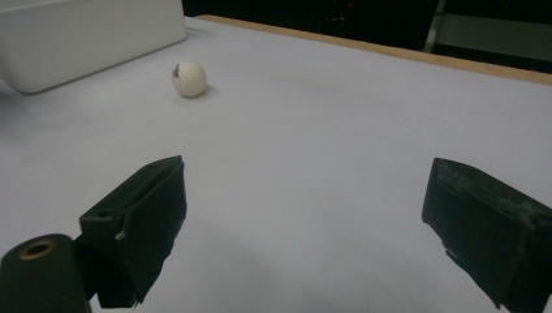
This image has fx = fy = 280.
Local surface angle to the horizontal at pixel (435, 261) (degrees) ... 0°
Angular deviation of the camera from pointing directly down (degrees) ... 50°
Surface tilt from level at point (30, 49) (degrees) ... 87°
